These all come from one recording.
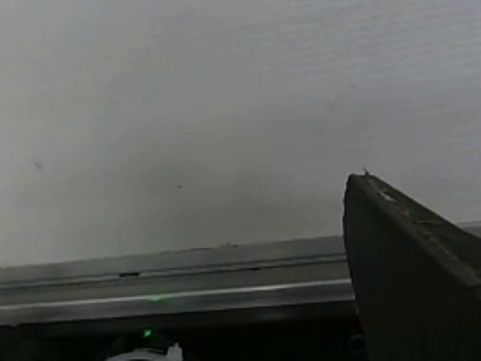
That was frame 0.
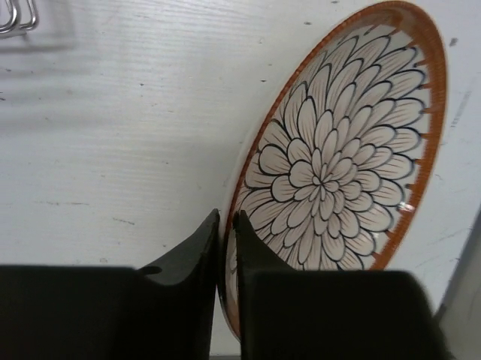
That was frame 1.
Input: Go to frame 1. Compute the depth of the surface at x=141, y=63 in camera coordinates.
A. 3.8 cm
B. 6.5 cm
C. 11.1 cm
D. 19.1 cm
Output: D. 19.1 cm
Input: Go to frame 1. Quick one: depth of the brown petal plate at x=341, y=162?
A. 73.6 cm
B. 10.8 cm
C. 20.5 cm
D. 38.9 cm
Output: C. 20.5 cm
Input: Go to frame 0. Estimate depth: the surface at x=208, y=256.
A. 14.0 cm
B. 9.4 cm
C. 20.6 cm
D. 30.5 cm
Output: D. 30.5 cm
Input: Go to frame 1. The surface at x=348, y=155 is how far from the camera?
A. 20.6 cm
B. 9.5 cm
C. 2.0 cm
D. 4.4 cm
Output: A. 20.6 cm
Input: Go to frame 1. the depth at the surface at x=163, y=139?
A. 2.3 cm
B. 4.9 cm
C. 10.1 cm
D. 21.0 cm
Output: D. 21.0 cm
